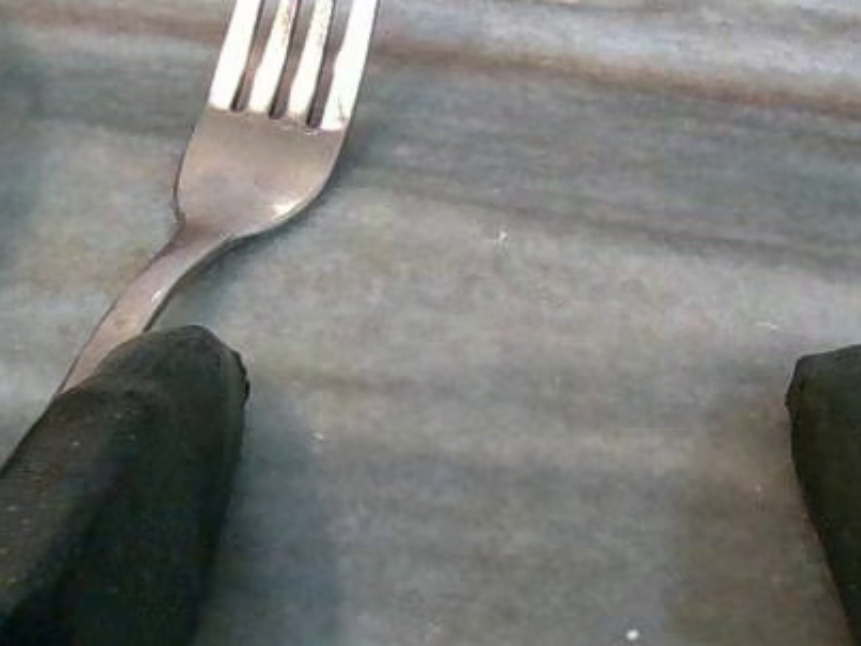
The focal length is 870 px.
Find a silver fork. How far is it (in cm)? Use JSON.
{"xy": [261, 152], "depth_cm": 11.9}
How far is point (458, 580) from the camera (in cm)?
9.0
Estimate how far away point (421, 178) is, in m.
0.123
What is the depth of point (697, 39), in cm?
13.9
